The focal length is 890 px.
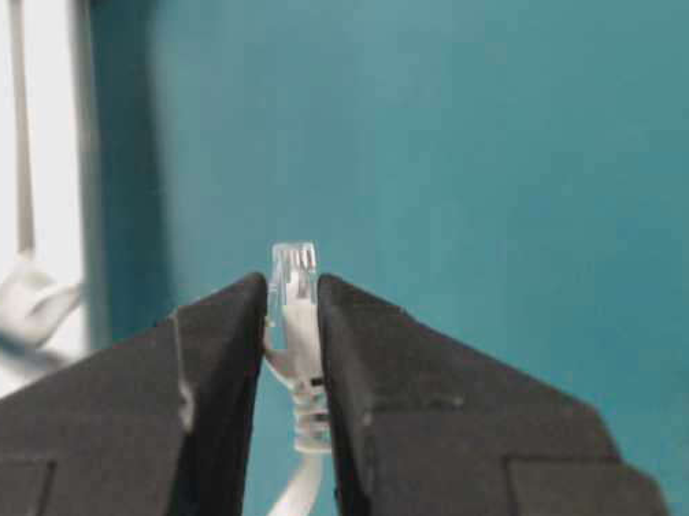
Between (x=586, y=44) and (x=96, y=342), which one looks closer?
(x=96, y=342)

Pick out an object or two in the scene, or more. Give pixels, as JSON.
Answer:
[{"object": "cable", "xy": [293, 304]}]

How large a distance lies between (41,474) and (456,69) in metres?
0.24

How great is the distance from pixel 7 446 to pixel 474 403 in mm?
44

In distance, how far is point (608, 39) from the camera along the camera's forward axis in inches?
11.47

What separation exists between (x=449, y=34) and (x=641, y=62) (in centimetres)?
6.1

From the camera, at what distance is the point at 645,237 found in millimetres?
275

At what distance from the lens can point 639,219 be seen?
0.905 ft

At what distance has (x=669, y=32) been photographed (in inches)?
11.51

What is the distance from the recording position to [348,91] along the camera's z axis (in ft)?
0.94

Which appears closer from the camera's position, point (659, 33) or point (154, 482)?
point (154, 482)

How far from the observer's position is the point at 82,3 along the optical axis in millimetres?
270

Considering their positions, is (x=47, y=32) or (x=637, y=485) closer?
(x=637, y=485)

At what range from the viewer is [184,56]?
288 mm

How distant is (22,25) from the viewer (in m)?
0.26

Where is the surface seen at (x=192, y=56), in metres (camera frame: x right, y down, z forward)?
(-0.049, -0.065, 0.288)

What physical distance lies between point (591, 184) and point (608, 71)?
0.127ft

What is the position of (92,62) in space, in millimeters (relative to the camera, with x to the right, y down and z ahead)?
(-82, -63, 286)
